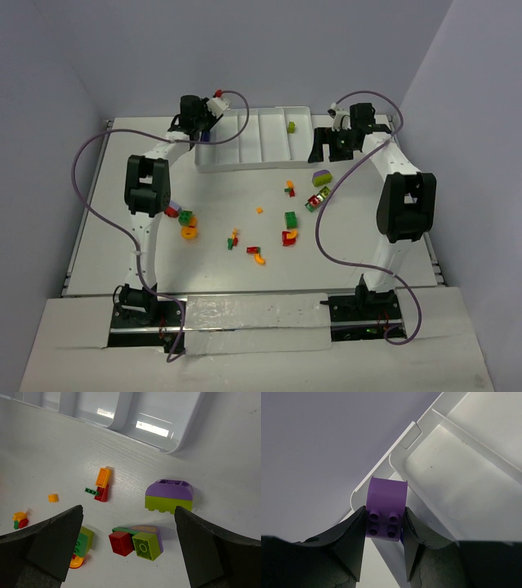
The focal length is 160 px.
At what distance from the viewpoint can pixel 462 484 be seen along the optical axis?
0.184m

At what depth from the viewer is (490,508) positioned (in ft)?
0.541

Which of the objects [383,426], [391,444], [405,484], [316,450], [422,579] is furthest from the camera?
[391,444]

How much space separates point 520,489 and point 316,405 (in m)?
0.204

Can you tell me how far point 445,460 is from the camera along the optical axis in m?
0.198

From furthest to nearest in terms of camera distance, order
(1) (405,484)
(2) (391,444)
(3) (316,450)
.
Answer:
1. (2) (391,444)
2. (3) (316,450)
3. (1) (405,484)

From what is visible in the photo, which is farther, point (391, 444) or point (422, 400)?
point (391, 444)

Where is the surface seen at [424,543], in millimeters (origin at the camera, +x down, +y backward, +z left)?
(22, -67, -14)

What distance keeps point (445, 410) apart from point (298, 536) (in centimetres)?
29.4

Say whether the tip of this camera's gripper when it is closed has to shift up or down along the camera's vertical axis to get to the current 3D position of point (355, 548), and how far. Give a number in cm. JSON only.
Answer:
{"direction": "down", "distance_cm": 1.7}

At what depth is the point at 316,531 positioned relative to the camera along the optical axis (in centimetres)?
28.2

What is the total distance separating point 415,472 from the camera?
21.8cm

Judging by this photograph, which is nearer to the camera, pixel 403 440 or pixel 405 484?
pixel 405 484

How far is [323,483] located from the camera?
0.206 m

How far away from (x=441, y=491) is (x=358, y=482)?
12.1cm

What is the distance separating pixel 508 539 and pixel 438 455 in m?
0.119

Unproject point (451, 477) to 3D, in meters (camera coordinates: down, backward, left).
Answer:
(-0.016, -0.191, -0.073)

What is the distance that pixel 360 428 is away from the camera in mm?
174

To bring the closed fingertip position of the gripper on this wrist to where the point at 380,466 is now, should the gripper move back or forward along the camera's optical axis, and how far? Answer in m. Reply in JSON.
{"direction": "forward", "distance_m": 0.060}

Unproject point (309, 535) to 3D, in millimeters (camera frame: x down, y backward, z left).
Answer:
(78, -279, 144)

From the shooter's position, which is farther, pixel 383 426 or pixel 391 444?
pixel 391 444

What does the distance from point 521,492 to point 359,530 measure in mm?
157

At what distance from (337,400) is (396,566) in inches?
7.12

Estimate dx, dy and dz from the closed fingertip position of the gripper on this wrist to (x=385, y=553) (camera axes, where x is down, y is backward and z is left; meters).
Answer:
(0.056, -0.039, 0.000)

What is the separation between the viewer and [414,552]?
7.0cm

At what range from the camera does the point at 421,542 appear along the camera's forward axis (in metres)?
0.071

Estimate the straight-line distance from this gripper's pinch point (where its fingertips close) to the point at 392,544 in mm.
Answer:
83
